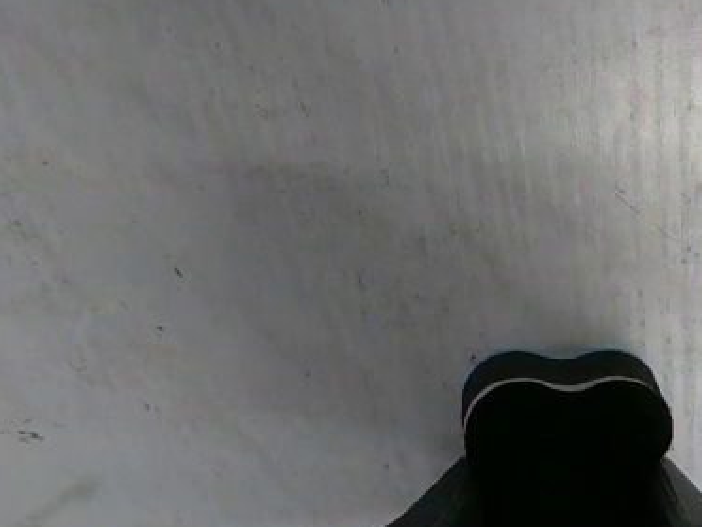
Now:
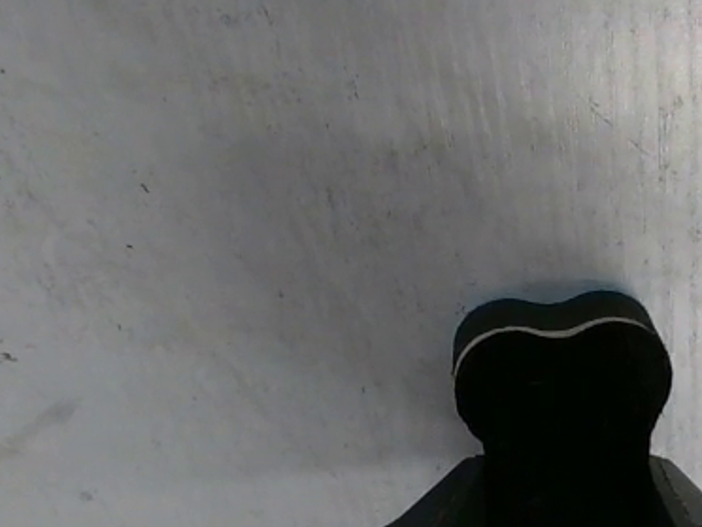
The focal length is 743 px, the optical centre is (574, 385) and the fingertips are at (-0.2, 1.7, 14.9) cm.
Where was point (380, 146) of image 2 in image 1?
[410, 232]
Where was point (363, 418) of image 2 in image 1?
[386, 494]
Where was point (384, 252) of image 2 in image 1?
[411, 332]
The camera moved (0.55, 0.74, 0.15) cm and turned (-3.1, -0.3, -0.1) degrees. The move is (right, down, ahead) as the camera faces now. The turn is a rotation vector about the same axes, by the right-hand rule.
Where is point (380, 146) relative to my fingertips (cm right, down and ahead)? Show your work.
Same point in image 1: (410, 232)
Lens distortion: small
With the camera's turn undone = (410, 232) rotated by (3.1, 0.3, 0.1) degrees = (412, 189)
Disparity in y = 189 - 146 = 43 px
Pixels from centre = 189 - 385 = -196 px
Depth = (focal length * move down - pixels from centre * move ahead) / disparity = (743 * 0.74 - (-196) * 0.15) / 43 = (549.82 - (-29.4)) / 43 = 579.22 / 43 = 13.5 cm
Right of the camera = (x - centre x) * depth / focal length = (380 - 574) * 13.5 / 743 = -3.5 cm
Down from the camera = (y - centre y) * depth / focal length = (146 - 385) * 13.5 / 743 = -4.3 cm
From the fingertips = (right, down, depth) - fingertips = (-3.5, -4.3, 13.5) - (-0.2, 1.7, 14.9) = (-3.3, -6.0, -1.4) cm
Between the fingers? no
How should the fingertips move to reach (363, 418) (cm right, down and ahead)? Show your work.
Same point in image 1: (386, 494)
Lens distortion: small
With the camera's turn undone = (386, 494) rotated by (3.1, 0.3, 0.1) degrees = (391, 453)
Disparity in y = 453 - 418 = 35 px
Pixels from centre = 453 - 385 = 68 px
Depth = (focal length * move down - pixels from centre * move ahead) / disparity = (743 * 0.74 - 68 * 0.15) / 35 = (549.82 - 10.2) / 35 = 539.62 / 35 = 15.4 cm
Right of the camera = (x - centre x) * depth / focal length = (363 - 574) * 15.4 / 743 = -4.4 cm
Down from the camera = (y - centre y) * depth / focal length = (418 - 385) * 15.4 / 743 = 0.7 cm
From the fingertips = (right, down, depth) - fingertips = (-4.4, 0.7, 15.4) - (-0.2, 1.7, 14.9) = (-4.2, -1.0, 0.5) cm
Between the fingers? maybe
